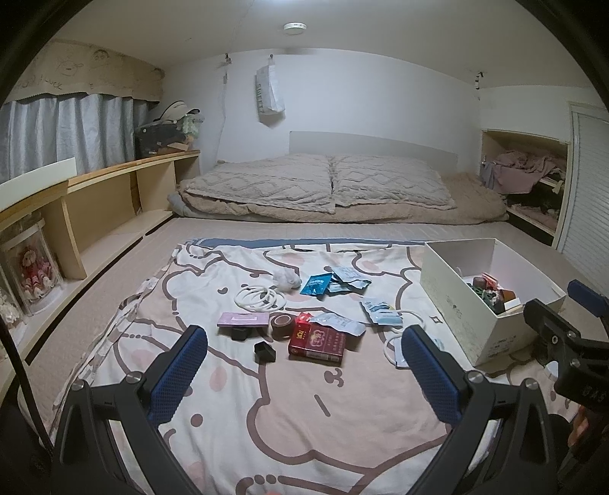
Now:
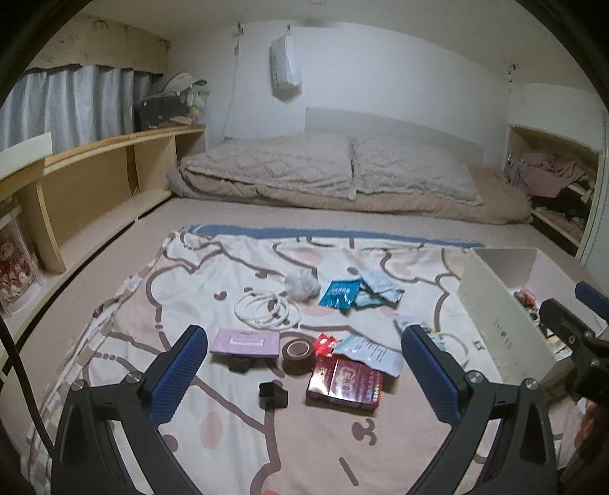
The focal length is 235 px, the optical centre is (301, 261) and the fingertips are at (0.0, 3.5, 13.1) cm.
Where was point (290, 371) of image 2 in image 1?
[277, 337]
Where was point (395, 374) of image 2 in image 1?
[355, 334]
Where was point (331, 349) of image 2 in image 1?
[307, 320]
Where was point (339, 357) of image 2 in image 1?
[312, 324]
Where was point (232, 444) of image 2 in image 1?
[233, 387]
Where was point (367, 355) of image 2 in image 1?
[334, 322]
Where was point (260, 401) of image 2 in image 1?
[255, 357]
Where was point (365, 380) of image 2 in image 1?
[332, 338]
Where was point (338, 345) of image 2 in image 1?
[313, 318]
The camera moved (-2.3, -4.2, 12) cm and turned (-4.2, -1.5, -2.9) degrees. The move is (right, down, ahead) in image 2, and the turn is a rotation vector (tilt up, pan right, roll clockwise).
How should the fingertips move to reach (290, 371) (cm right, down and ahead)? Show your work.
Match in image 1: (277, 337)
Lens distortion: too large to triangulate
Estimated depth ≈ 28.3 cm
Right of the camera ≈ -1.4 cm
Down from the camera ≈ 14.4 cm
Offset = (right, down, depth) - fingertips = (-1.4, 14.4, 28.3) - (0.0, 3.5, 13.1) = (-1.4, 10.9, 15.2) cm
If I closed now, would that point be between the fingertips? no
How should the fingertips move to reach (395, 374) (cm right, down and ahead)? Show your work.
Match in image 1: (355, 334)
Lens distortion: too large to triangulate
Estimated depth ≈ 25.1 cm
Right of the camera ≈ 11.6 cm
Down from the camera ≈ 14.0 cm
Offset = (right, down, depth) - fingertips = (11.6, 14.0, 25.1) - (0.0, 3.5, 13.1) = (11.6, 10.5, 12.0) cm
If I closed now, would that point be between the fingertips? no
